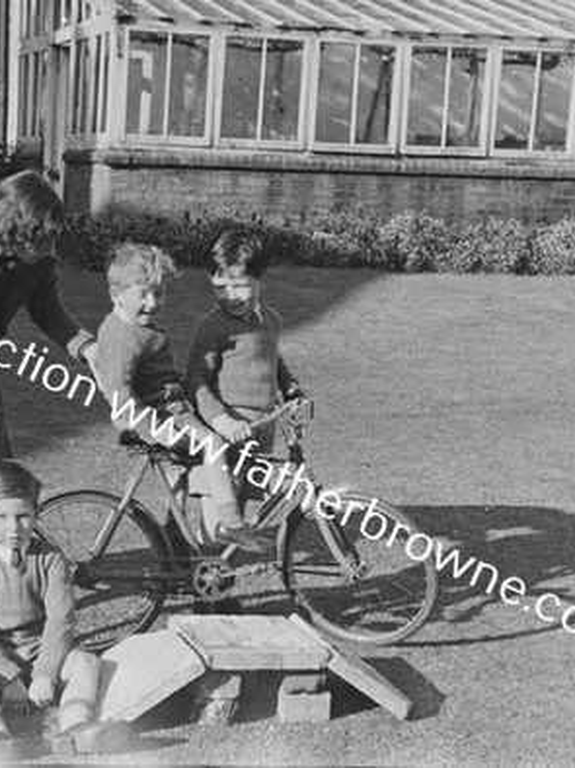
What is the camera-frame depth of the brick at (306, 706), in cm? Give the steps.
Edge pixels: (275, 709), (331, 706)
Physical span across the line of sight ≈ 17.2 cm
Span in the image = √((331 - 275)² + (709 - 706)²) = 56 px
Focal length ≈ 1370 px
Distance = focal length · physical span / span in the image = 1370 · 17.2 / 56 = 420.8 cm
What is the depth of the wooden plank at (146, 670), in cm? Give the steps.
Edge pixels: (99, 718), (196, 651)
Physical span across the line of sight ≈ 35.6 cm
Span in the image = √((196 - 99)² + (718 - 651)²) = 118 px
Distance = focal length · physical span / span in the image = 1370 · 35.6 / 118 = 413.3 cm
